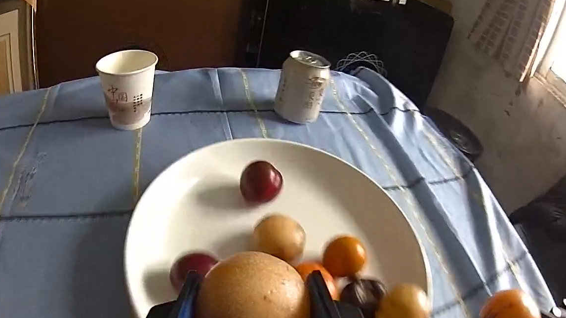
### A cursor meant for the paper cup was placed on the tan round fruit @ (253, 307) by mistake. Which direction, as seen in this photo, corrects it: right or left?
Left

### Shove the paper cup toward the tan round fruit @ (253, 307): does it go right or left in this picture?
Right

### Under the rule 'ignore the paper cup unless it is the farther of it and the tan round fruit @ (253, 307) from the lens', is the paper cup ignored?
No

